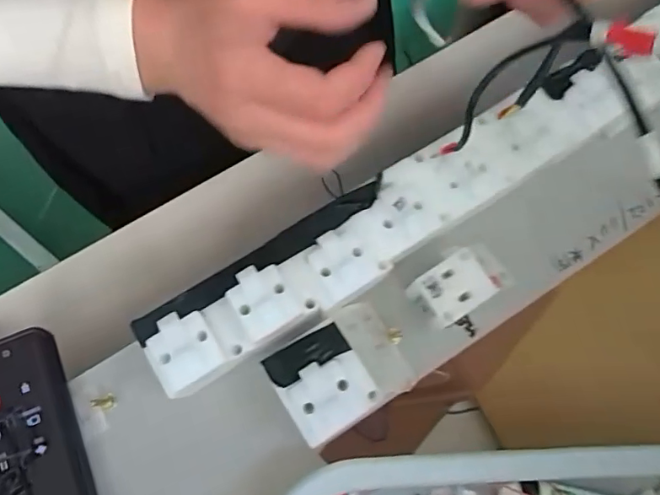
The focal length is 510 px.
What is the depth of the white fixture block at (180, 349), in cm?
25.4
